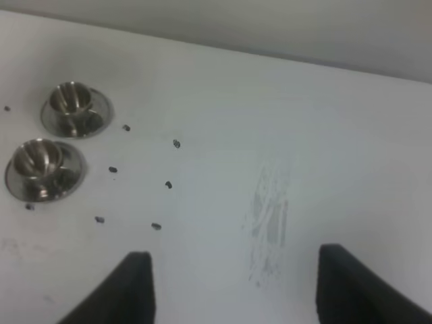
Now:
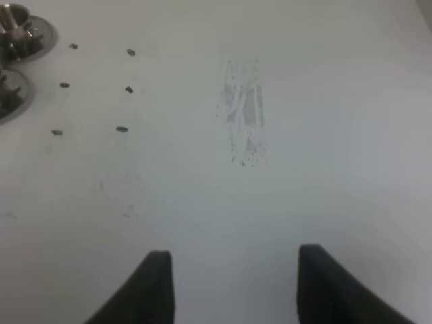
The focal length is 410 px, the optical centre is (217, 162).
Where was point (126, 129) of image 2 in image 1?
[159, 227]
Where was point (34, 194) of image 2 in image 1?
[71, 282]
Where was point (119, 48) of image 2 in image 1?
[167, 137]
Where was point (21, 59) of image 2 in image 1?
[78, 134]
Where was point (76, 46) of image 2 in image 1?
[129, 129]
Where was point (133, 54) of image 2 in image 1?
[178, 146]
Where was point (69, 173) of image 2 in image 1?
[104, 266]
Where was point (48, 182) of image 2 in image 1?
[84, 272]
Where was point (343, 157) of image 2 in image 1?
hidden
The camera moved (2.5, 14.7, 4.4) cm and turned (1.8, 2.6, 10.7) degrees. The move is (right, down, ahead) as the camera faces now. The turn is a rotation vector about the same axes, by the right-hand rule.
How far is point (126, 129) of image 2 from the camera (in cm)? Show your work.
Same point in image 1: (159, 227)
Lens distortion: small
With the camera's turn undone = (159, 227) rotated by (-1.8, -2.6, -10.7) degrees = (154, 252)
Disparity in y = 252 − 129 = 123 px
Pixels from centre = 252 − 162 = 90 px
Depth = (focal length × move down − pixels from centre × move ahead) ÷ disparity = (410 × 14.7 − 90 × 4.4) ÷ 123 = (6027 − 396) ÷ 123 = 5631 ÷ 123 = 45.8 cm
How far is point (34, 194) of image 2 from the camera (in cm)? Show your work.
Same point in image 1: (71, 282)
Lens distortion: small
With the camera's turn undone = (71, 282) rotated by (-1.8, -2.6, -10.7) degrees = (75, 326)
Disparity in y = 326 − 194 = 132 px
Pixels from centre = 326 − 162 = 164 px
Depth = (focal length × move down − pixels from centre × move ahead) ÷ disparity = (410 × 14.7 − 164 × 4.4) ÷ 132 = (6027 − 721.6) ÷ 132 = 5305.4 ÷ 132 = 40.2 cm
